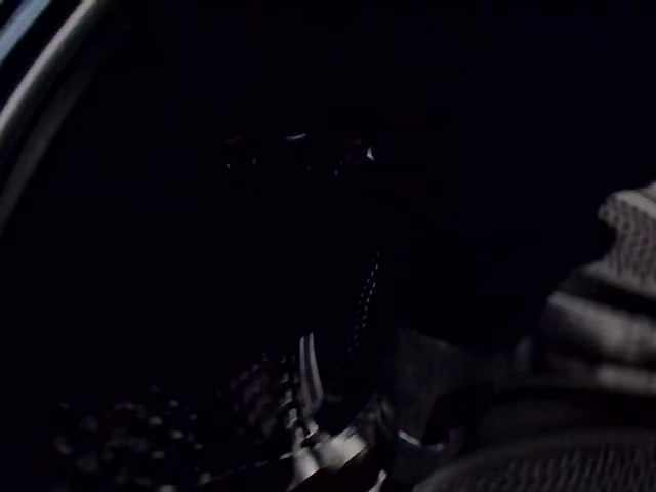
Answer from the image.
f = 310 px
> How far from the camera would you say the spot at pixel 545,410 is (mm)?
The spot at pixel 545,410 is at a depth of 156 mm.
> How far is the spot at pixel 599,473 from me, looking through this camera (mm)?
The z-distance from the camera to the spot at pixel 599,473 is 106 mm.
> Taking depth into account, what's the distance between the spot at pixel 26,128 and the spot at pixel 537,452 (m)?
The 3D distance between the spot at pixel 26,128 and the spot at pixel 537,452 comes to 0.217 m.
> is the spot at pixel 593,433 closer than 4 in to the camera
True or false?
false
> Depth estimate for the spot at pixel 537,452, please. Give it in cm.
The distance from the camera to the spot at pixel 537,452 is 14.7 cm.
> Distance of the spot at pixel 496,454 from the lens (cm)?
In this image, the depth of the spot at pixel 496,454 is roughly 14.0 cm.
